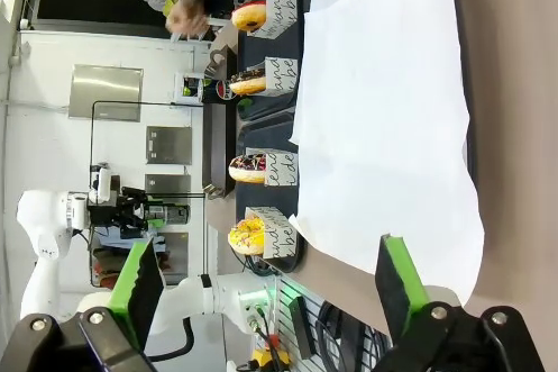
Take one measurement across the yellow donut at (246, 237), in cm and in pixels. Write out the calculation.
True size ~ 5.6 cm
Endpoints: (246, 219), (246, 254)
Apparent size = 254 - 219 = 35 px
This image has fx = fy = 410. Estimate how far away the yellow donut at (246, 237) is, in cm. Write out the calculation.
Distance from the camera = focal length * true size / apparent size = 410 * 5.6 / 35 = 65.6 cm
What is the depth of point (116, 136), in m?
3.948
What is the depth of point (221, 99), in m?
0.975
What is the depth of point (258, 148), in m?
0.747
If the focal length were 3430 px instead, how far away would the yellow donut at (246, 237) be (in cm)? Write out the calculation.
Distance from the camera = focal length * true size / apparent size = 3430 * 5.6 / 35 = 548.8 cm
